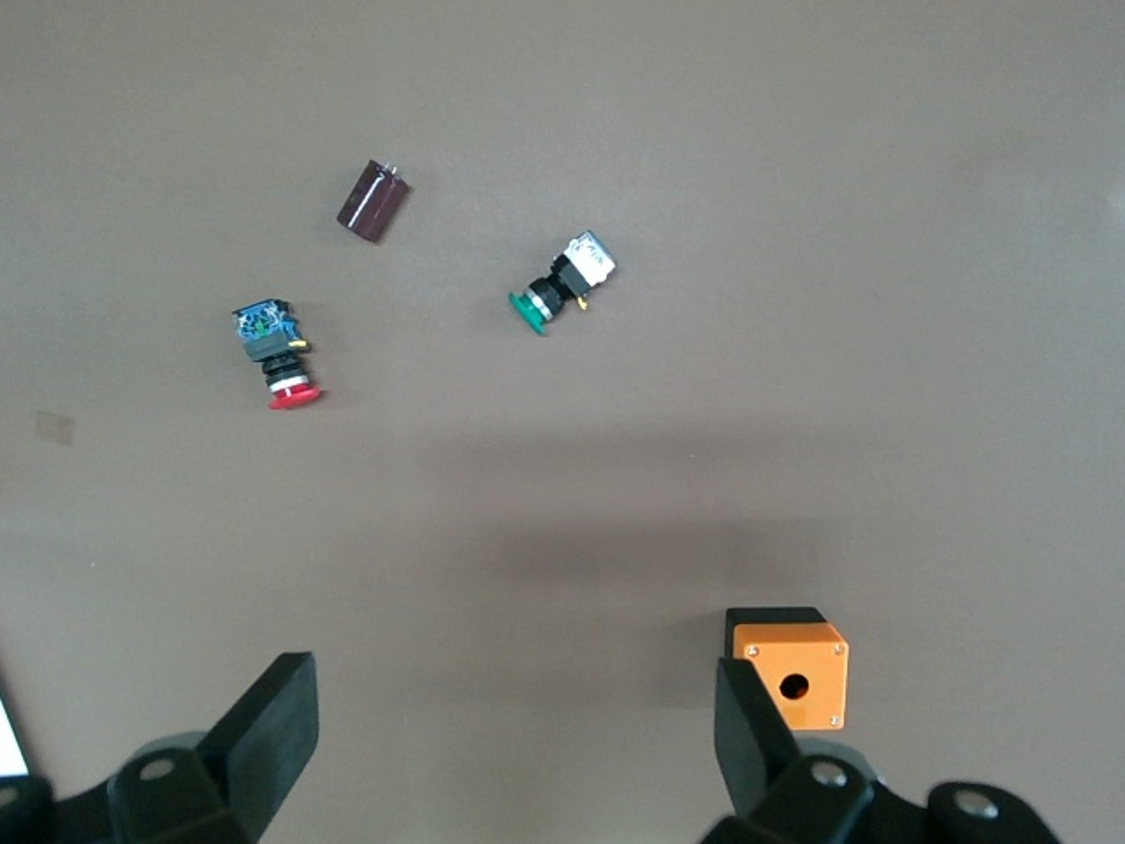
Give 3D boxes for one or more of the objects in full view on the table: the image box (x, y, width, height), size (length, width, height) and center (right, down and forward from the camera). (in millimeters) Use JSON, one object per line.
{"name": "dark brown cylinder", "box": [338, 160, 72, 83], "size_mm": [52, 31, 23], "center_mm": [-137, -161, 500]}

